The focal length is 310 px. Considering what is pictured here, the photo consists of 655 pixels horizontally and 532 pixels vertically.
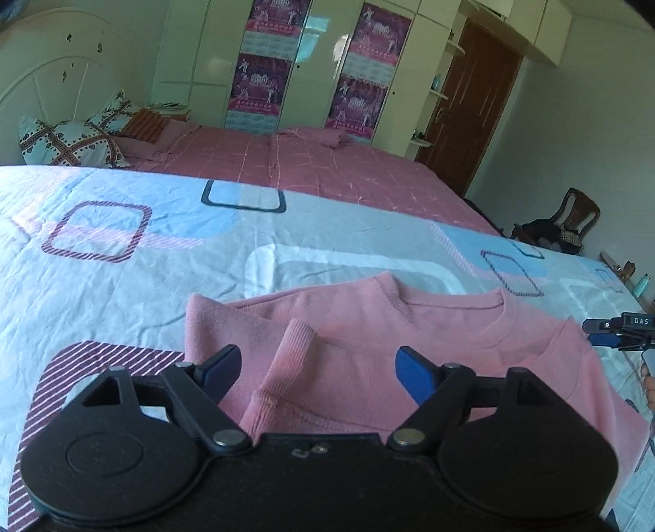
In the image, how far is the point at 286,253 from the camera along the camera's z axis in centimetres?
30.1

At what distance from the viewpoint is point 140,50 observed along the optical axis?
1.220 metres

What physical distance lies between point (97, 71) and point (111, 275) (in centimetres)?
138.0

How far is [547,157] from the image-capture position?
2163mm

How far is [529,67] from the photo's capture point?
7.032 feet

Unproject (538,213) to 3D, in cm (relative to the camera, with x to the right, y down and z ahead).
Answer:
(207.3, -61.6, 230.9)

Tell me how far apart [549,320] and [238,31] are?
2309 mm

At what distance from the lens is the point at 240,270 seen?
263 millimetres

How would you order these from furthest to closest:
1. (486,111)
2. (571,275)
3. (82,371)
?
(486,111) > (571,275) > (82,371)

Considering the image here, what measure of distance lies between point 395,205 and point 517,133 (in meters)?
2.696

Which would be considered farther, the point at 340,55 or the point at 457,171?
the point at 457,171

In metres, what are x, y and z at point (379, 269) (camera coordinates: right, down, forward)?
(0.063, -0.009, 0.323)

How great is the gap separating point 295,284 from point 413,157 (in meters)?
2.803

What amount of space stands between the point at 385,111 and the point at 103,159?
2.037 metres

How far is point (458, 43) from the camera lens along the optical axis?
2.061m

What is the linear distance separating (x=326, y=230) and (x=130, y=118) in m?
1.359

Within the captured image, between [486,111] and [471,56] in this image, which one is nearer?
[471,56]

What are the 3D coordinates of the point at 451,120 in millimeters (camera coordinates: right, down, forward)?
(1359, -1628, 2642)

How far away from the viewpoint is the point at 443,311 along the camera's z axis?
29.4 centimetres

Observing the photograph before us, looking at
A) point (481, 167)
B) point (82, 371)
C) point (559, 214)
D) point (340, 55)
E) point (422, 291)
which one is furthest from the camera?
point (481, 167)

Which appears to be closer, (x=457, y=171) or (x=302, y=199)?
(x=302, y=199)

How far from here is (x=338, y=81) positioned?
6.261 feet

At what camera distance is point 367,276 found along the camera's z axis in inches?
12.12
